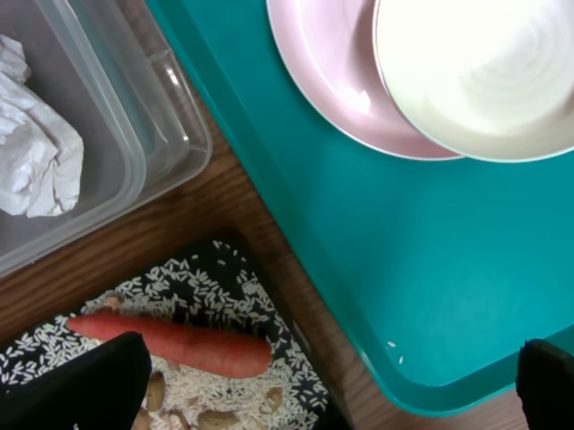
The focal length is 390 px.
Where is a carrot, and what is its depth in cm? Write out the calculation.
Position in the image: (229, 354)
Opposite edges: (67, 324), (269, 362)
Apparent span = √((269 − 67)² + (362 − 324)²) = 206 px
True span ≈ 13.1 cm
Distance from the camera = focal length × true span / apparent span = 390 × 13.1 / 206 = 24.8 cm
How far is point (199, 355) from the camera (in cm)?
24.5
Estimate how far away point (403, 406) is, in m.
0.27
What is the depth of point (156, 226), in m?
0.25
